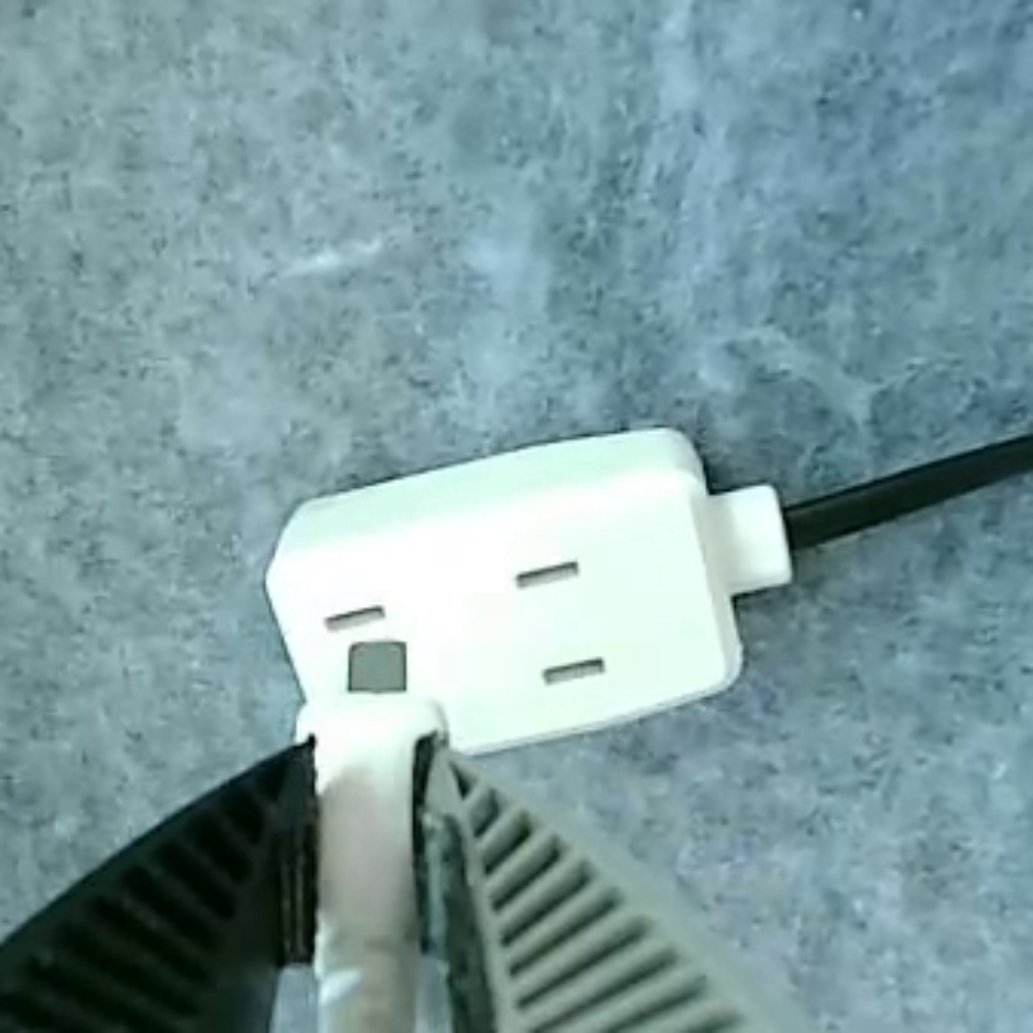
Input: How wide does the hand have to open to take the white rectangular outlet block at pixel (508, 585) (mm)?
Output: 33
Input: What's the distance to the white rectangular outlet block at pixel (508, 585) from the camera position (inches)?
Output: 5.9
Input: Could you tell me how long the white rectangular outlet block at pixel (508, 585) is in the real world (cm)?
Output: 5.7
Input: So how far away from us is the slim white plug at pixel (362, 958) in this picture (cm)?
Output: 13.0
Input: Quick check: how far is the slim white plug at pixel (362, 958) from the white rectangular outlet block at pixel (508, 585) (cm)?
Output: 4.3
